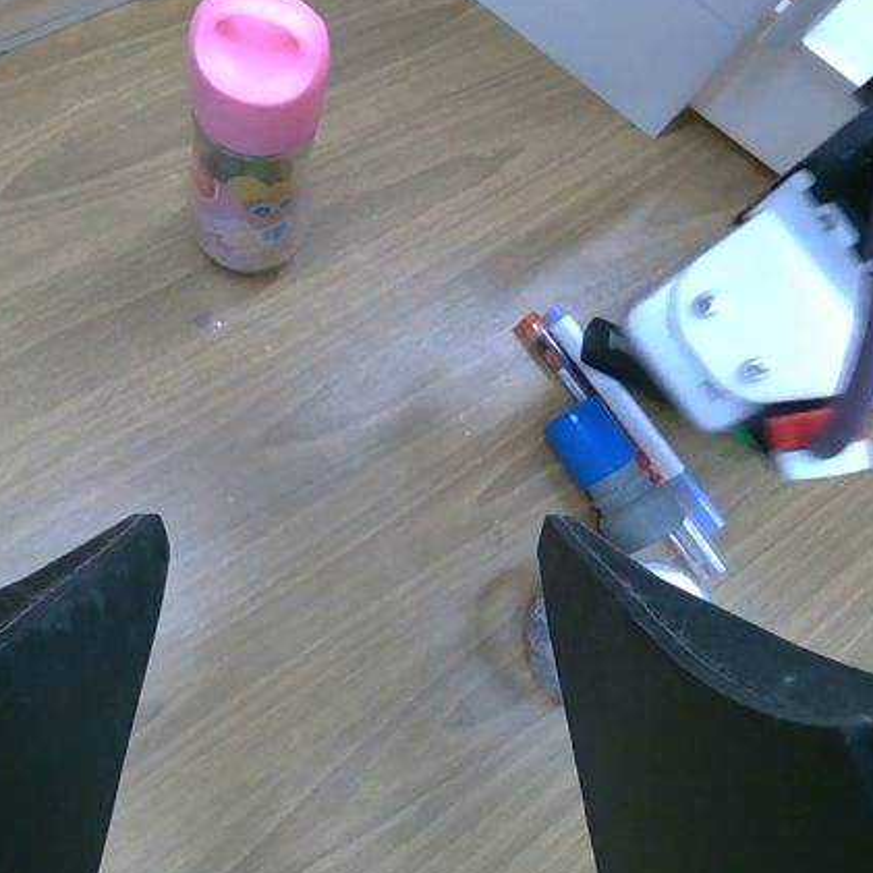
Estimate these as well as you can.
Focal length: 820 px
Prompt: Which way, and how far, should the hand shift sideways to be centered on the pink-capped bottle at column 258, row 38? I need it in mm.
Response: Estimate: 30 mm to the left.

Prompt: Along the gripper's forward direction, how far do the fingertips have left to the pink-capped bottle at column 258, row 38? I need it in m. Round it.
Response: 0.16 m from the fingertips.

